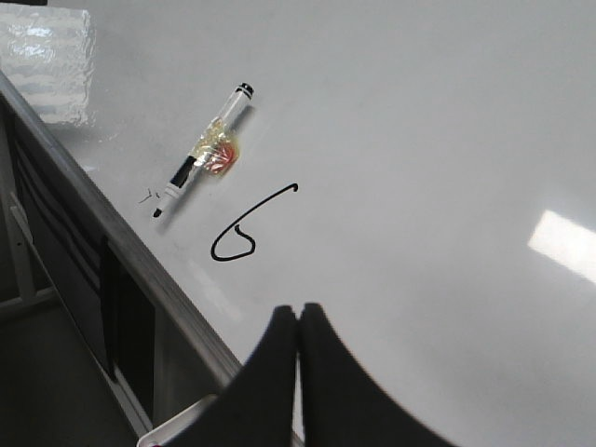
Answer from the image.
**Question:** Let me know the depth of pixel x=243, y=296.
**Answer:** 13.2 inches

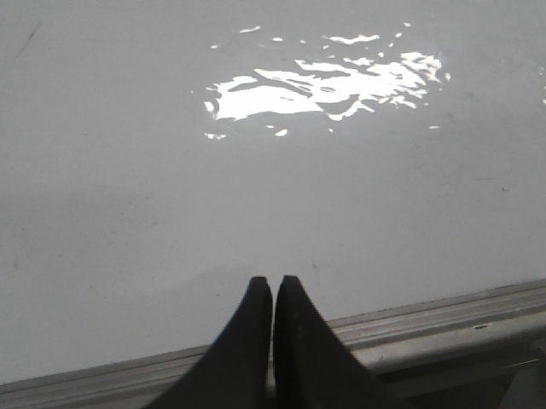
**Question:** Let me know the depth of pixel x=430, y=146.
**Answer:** 7.6 inches

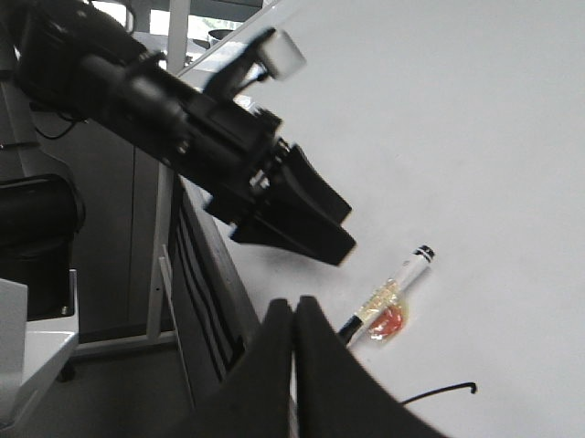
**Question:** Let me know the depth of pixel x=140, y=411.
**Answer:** 50.4 inches

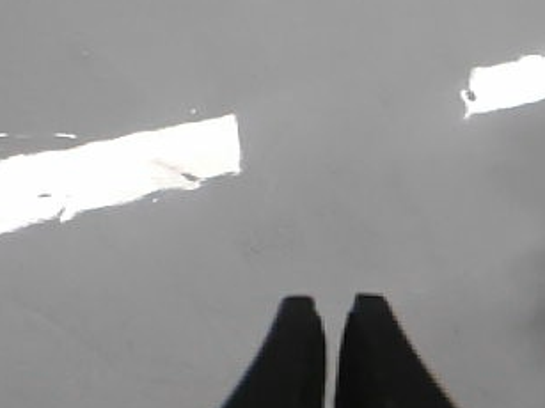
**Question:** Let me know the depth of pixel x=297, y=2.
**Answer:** 13.9 inches

